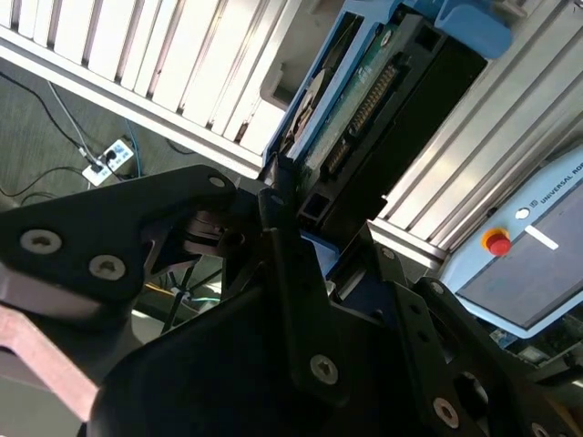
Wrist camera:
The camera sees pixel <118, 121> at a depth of 132.1 cm.
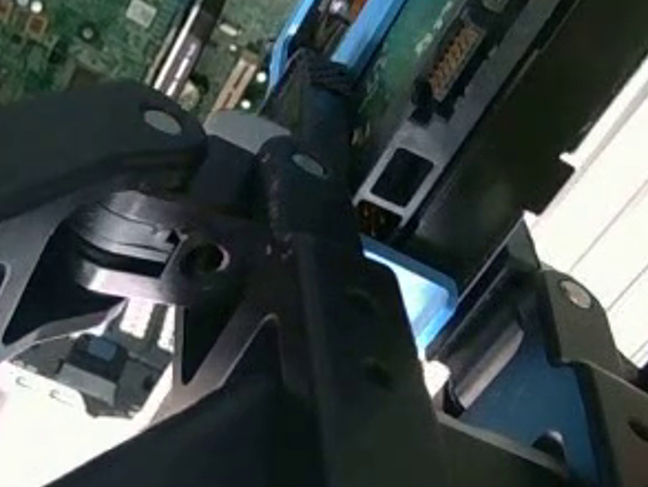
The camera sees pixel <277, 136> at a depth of 12.3 cm.
